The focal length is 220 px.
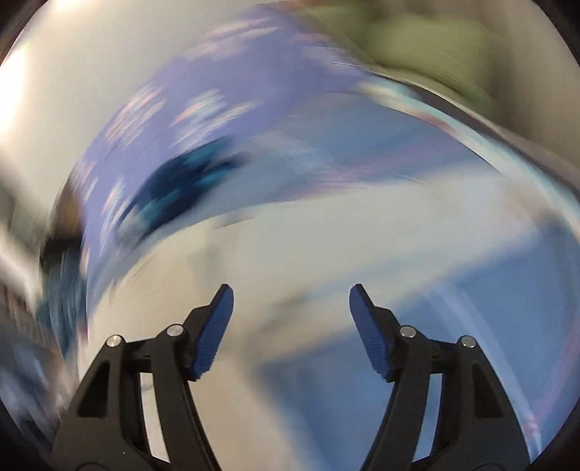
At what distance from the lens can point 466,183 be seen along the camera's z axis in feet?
0.634

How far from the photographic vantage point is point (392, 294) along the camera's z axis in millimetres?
151

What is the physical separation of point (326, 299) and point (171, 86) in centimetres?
108.9

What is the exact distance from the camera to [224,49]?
0.721 meters

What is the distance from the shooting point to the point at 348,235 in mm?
196

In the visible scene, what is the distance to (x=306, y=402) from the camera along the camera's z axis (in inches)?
4.82

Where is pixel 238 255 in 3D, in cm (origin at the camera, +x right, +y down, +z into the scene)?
(-5.4, 2.7, 22.7)

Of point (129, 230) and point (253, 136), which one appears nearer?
point (129, 230)

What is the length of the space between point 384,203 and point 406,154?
0.375 ft

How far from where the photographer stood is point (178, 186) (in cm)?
34.2

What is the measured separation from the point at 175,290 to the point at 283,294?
14.7 cm

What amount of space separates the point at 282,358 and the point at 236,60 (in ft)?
3.296

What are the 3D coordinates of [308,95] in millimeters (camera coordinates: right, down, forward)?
(60, -452, 649)

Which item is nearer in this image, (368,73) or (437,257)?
(437,257)

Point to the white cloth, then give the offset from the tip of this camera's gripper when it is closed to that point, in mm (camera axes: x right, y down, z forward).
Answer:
[308, 246], offset (16, -21, 73)

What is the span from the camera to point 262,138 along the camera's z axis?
1.730ft

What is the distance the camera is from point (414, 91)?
0.458 metres

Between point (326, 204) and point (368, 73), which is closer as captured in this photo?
point (326, 204)
